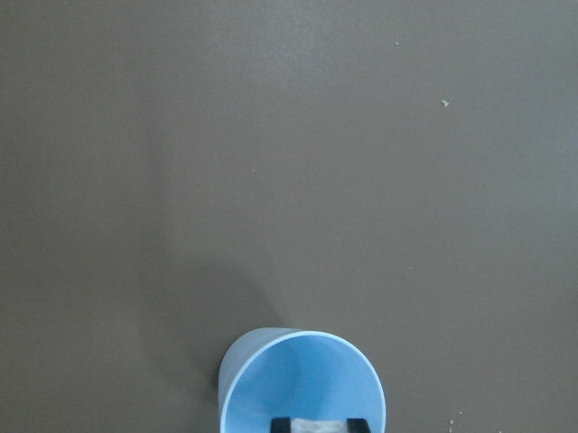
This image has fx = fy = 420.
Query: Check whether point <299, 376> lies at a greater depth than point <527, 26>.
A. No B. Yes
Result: A. No
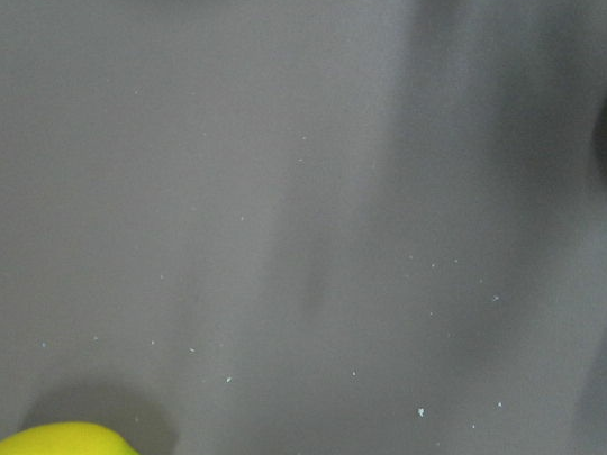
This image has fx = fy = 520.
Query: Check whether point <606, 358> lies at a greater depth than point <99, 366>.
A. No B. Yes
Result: A. No
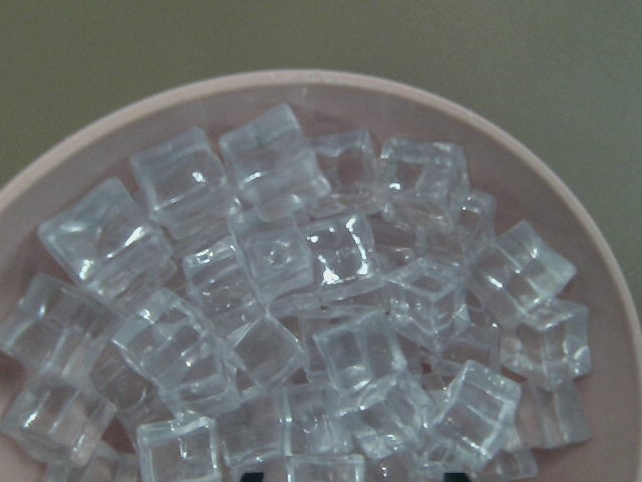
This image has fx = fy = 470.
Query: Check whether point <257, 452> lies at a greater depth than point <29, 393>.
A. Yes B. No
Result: A. Yes
